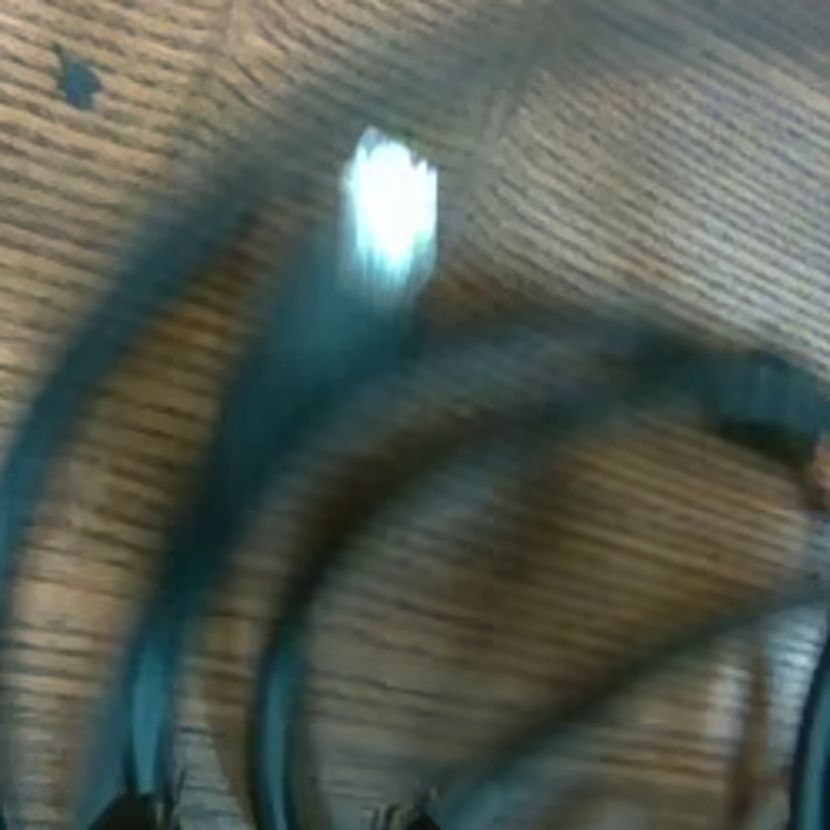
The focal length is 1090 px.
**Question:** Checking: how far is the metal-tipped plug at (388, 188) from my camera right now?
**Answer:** about 13.2 centimetres

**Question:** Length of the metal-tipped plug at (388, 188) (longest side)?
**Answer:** about 1.9 centimetres

